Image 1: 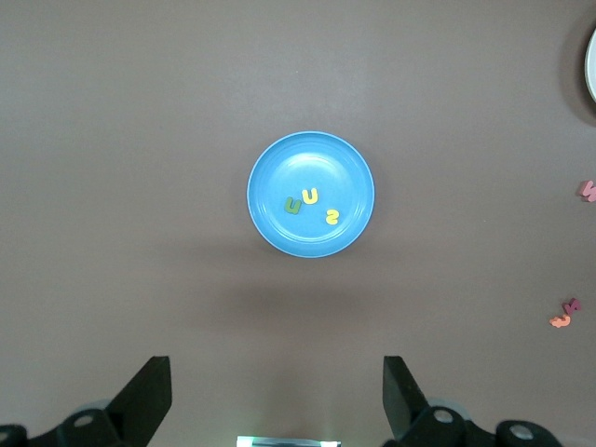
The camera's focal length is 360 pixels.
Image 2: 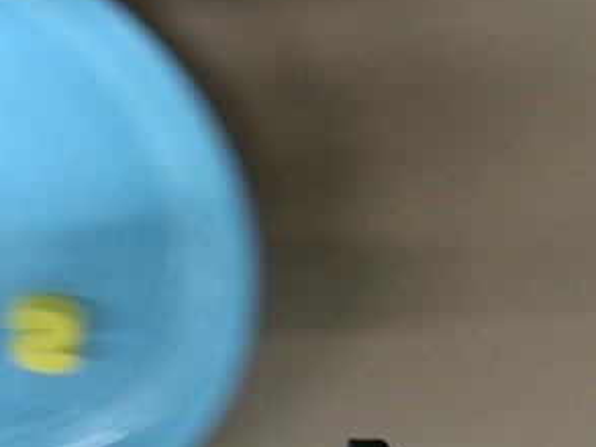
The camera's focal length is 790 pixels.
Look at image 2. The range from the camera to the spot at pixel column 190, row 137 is 19 cm.
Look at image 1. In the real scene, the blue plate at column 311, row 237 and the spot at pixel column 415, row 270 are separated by 18 cm, point to point.
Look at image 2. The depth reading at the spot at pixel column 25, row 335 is 22 cm.
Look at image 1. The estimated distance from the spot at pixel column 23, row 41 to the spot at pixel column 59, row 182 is 21 cm.
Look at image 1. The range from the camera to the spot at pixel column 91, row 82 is 55 cm.
